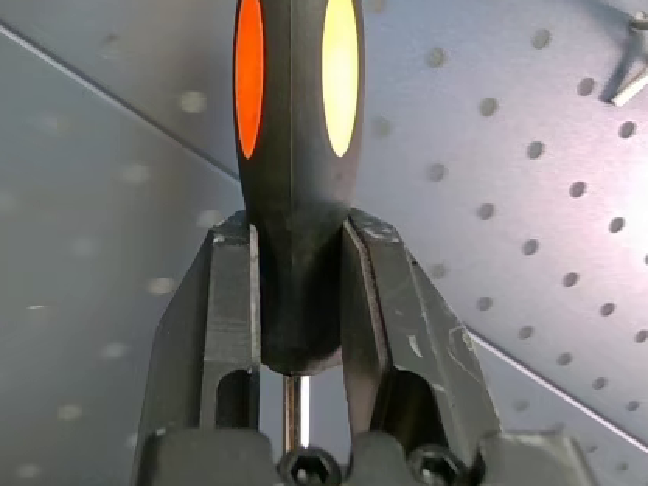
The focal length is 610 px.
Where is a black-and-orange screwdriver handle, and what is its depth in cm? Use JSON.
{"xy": [299, 17], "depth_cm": 10.5}
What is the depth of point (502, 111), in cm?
18.2
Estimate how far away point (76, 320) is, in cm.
17.2
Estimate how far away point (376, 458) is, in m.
0.063
